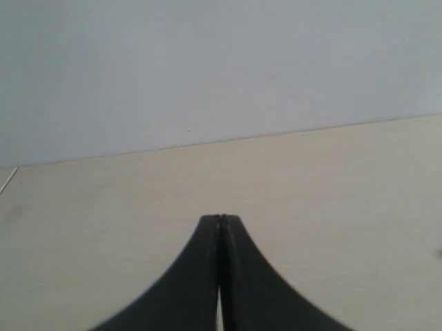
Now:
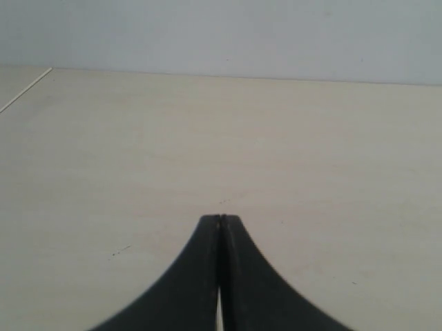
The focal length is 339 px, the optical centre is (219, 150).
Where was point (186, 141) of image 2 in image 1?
[160, 236]
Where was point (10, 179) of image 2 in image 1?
out of view
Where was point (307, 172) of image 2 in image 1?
[281, 251]
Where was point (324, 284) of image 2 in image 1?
out of view
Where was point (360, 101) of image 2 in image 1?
[319, 153]
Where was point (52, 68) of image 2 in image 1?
[16, 168]
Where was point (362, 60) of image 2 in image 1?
[313, 111]
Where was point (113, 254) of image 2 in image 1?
out of view
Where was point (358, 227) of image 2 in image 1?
[336, 311]
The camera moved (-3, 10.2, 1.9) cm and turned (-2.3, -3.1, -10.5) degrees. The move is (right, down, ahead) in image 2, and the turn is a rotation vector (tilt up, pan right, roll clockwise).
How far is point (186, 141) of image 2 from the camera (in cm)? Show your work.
In image 1: (160, 236)
Lens distortion: small
With the camera's turn undone = (160, 236) rotated by (2.3, 3.1, 10.5) degrees = (166, 211)
Parallax in y = 211 − 141 = 70 px
Pixels from centre = 211 − 150 = 61 px
Depth = (focal length × move down − pixels from centre × move ahead) ÷ parallax = (339 × 10.2 − 61 × 1.9) ÷ 70 = (3457.8 − 115.9) ÷ 70 = 3341.9 ÷ 70 = 47.7 cm
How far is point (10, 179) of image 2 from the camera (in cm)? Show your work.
In image 1: out of view, so can't triangulate
Estimated depth ≈ 41.4 cm
